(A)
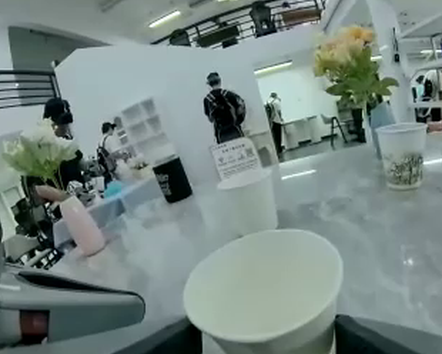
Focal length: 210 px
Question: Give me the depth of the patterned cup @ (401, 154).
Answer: ~22.6 centimeters.

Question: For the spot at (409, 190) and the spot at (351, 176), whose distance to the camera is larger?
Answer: The spot at (351, 176).

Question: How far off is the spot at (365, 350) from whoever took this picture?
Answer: ~4.6 centimeters.

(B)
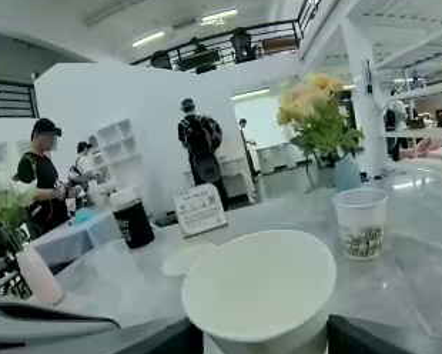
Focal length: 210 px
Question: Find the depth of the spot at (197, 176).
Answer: ~313.8 centimeters.

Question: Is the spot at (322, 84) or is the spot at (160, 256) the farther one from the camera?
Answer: The spot at (160, 256).

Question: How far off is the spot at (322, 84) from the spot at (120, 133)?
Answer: ~383.1 centimeters.

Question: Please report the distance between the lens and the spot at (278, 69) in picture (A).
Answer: ~485.5 centimeters.

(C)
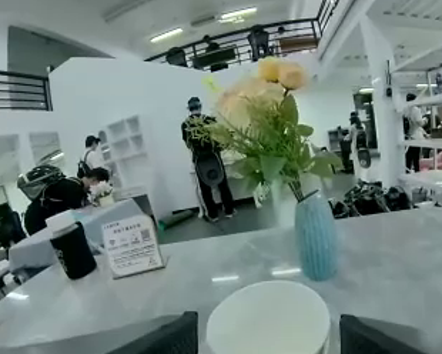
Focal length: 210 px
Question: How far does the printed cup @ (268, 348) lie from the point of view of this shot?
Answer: ~8.4 centimeters.

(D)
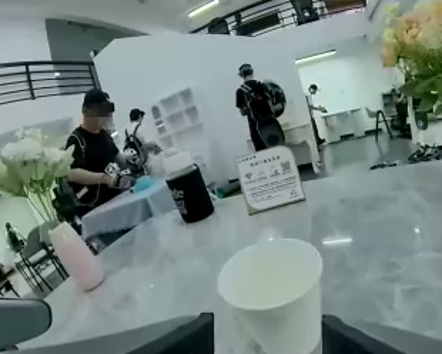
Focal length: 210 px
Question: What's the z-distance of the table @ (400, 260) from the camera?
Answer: ~16.2 centimeters.

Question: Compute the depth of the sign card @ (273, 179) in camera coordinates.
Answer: ~41.8 centimeters.

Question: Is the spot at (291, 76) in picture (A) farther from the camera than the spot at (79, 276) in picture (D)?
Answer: Yes.

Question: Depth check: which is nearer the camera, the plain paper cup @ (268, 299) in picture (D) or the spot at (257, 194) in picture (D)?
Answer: The plain paper cup @ (268, 299) in picture (D).

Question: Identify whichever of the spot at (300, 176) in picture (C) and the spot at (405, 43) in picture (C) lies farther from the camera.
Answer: The spot at (405, 43) in picture (C).

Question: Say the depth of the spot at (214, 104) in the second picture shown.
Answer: ~366.9 centimeters.

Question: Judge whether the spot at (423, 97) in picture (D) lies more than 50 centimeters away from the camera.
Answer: No.

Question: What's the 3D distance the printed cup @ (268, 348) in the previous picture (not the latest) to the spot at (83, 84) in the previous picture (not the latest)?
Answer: ~471.3 centimeters.

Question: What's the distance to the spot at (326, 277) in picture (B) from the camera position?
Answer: ~6.7 centimeters.

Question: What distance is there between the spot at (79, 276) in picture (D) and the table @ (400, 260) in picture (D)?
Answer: ~48.9 centimeters.

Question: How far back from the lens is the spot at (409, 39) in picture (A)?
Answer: ~181.7 centimeters.

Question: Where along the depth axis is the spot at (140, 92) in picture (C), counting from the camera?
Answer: ~359.5 centimeters.

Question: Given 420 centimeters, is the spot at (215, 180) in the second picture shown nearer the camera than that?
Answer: Yes.

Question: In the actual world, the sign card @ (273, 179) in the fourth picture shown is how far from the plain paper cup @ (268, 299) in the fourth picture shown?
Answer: ~32.8 centimeters.

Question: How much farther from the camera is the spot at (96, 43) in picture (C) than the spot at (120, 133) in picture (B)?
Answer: 143.0 centimeters.

